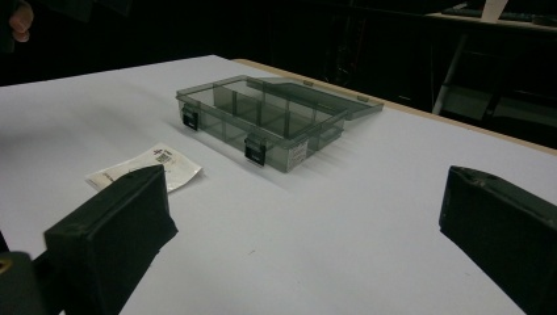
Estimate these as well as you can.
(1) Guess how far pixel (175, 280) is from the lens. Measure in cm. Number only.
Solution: 19.5
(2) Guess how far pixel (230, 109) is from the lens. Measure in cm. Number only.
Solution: 42.5
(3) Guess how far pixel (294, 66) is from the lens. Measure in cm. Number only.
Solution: 192.7
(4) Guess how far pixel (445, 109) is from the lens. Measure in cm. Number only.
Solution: 157.2
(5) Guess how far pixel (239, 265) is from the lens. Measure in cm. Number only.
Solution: 20.7
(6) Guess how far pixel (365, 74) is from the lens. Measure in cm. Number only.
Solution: 178.2
